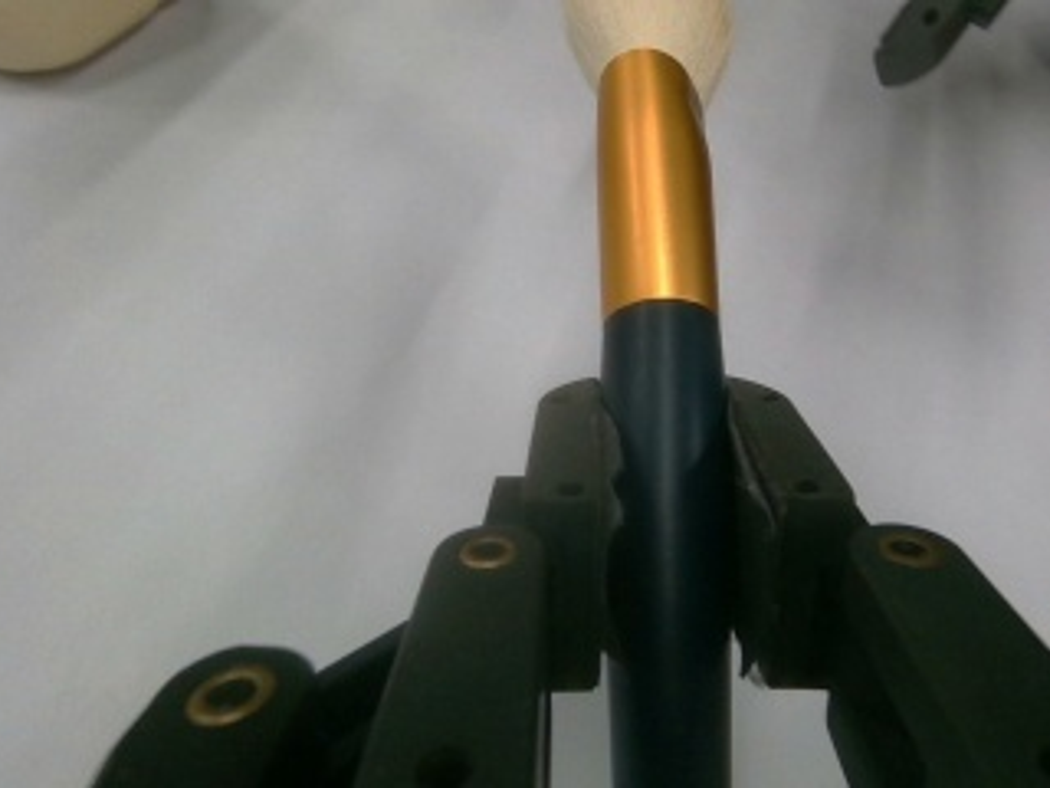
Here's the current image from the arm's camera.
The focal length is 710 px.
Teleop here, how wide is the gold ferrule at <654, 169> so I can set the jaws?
0.6 inches.
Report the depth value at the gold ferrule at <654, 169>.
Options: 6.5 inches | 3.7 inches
3.7 inches
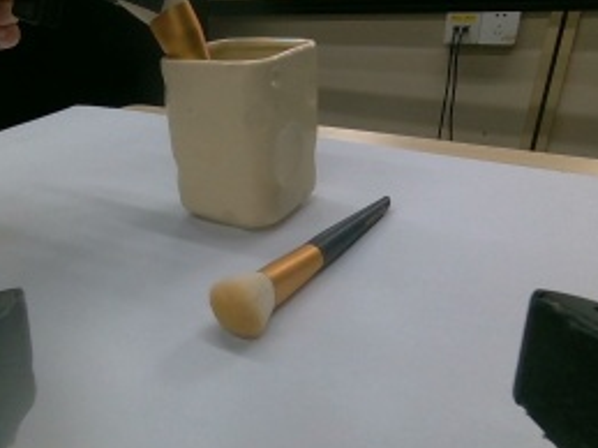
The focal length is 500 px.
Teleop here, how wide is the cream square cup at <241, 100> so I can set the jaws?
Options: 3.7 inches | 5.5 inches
3.7 inches
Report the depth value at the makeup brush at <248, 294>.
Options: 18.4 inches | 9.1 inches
9.1 inches
